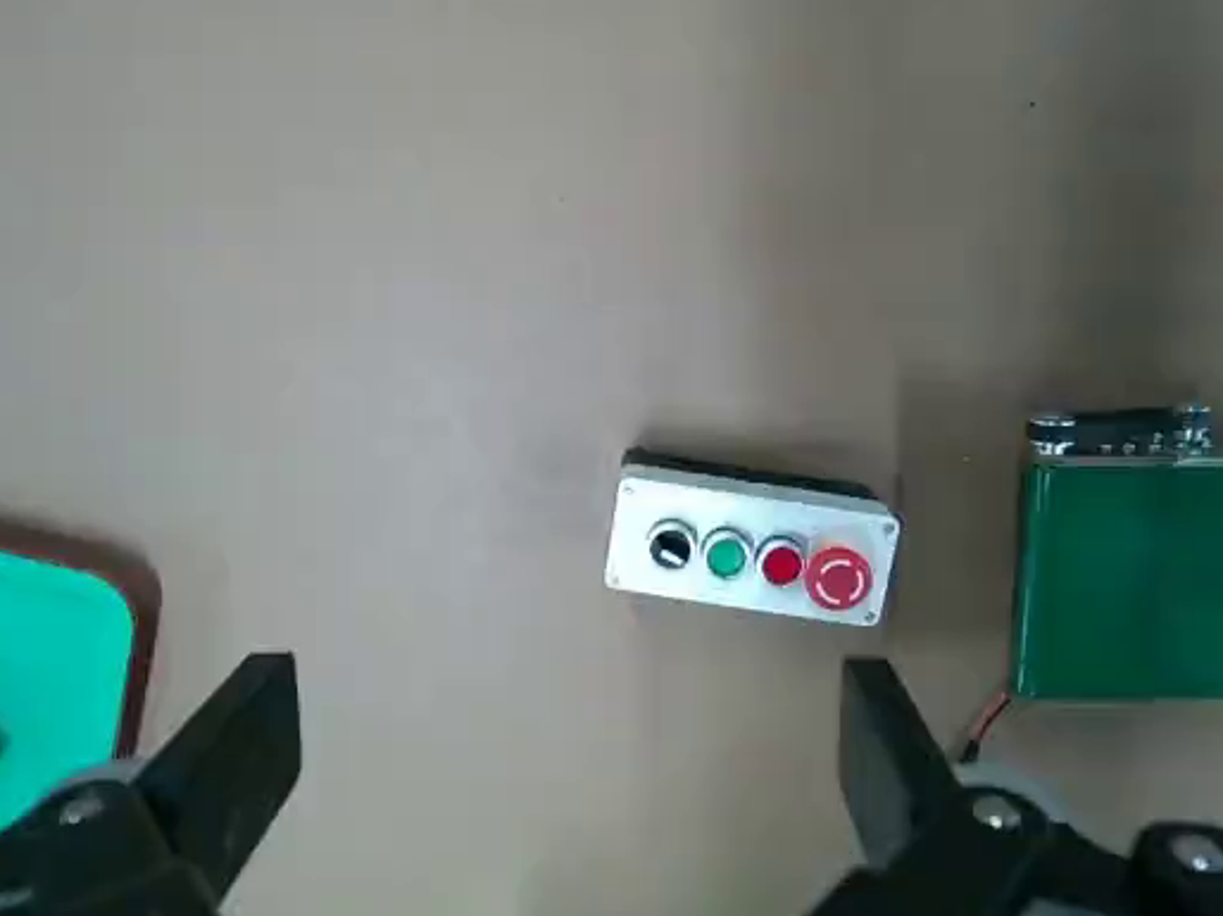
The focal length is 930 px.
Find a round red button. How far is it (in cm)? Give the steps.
Pixel: (841, 579)
Edge pixels: (814, 555), (860, 600)
Size in pixels = √((860 - 814)² + (600 - 555)²) = 64 px
True size ≈ 3.8 cm
Distance = focal length × true size / size in pixels = 930 × 3.8 / 64 = 55.2 cm
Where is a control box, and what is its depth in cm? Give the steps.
Pixel: (703, 531)
Edge pixels: (616, 518), (893, 561)
Size in pixels = √((893 - 616)² + (561 - 518)²) = 280 px
True size ≈ 16.9 cm
Distance = focal length × true size / size in pixels = 930 × 16.9 / 280 = 56.1 cm
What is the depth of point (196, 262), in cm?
59.8
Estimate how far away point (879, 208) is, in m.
0.586
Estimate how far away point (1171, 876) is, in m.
0.087
